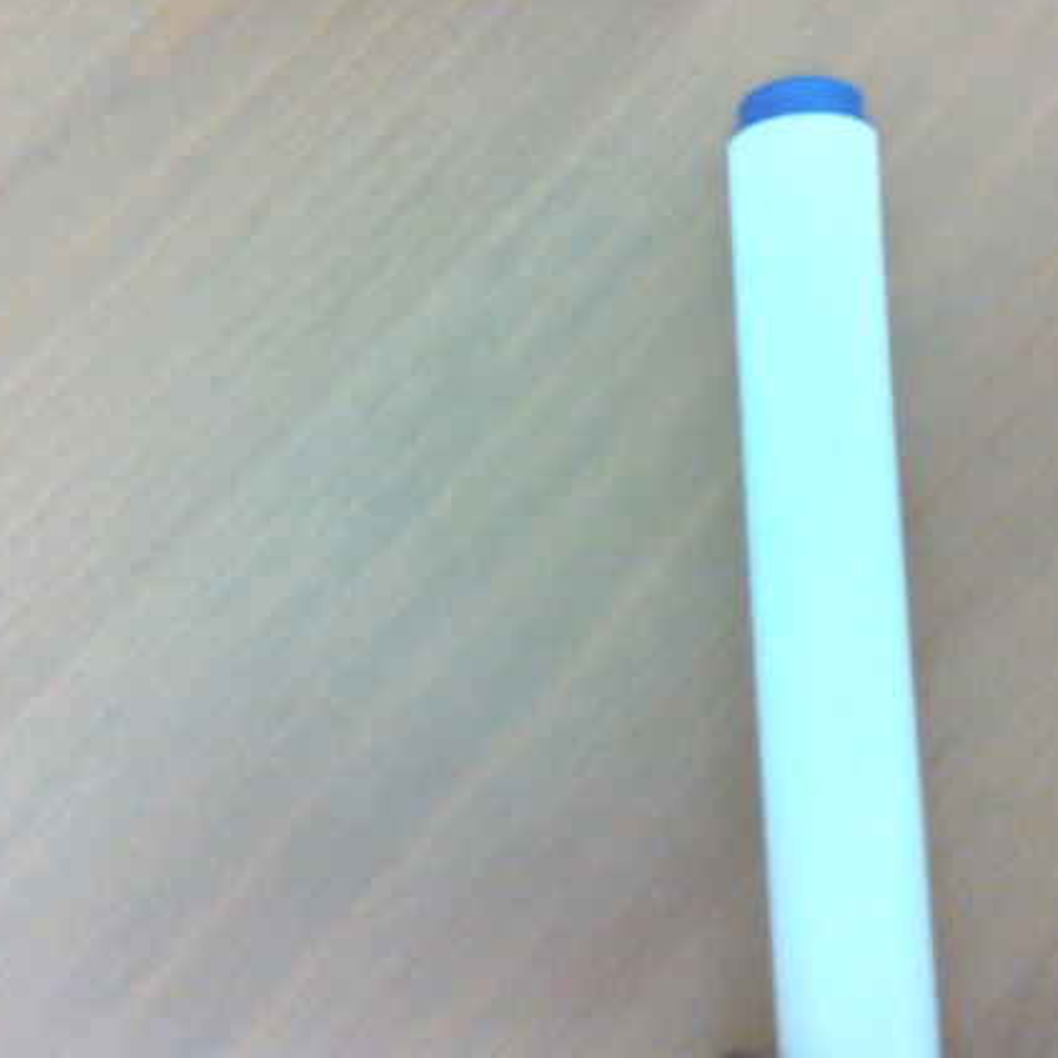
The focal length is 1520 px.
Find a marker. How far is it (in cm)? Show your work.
Position in the image: (841, 770)
Edges: (750, 575), (903, 565)
Span in pixels = √((903 − 750)² + (575 − 565)²) = 153 px
Actual span ≈ 1.4 cm
Depth = focal length × actual span / span in pixels = 1520 × 1.4 / 153 = 13.9 cm
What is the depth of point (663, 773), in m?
0.15
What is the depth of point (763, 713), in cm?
14.1
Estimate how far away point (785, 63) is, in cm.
16.7
